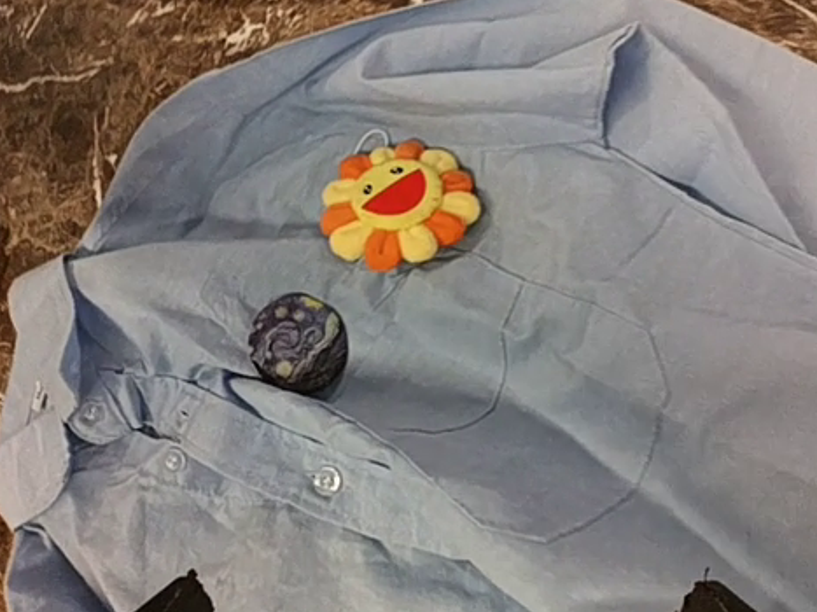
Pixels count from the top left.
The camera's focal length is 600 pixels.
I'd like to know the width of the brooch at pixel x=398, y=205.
6.9 cm
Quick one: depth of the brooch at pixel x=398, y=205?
25.4 cm
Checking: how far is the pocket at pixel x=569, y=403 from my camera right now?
21.3 cm
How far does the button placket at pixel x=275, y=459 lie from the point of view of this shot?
23.3 cm
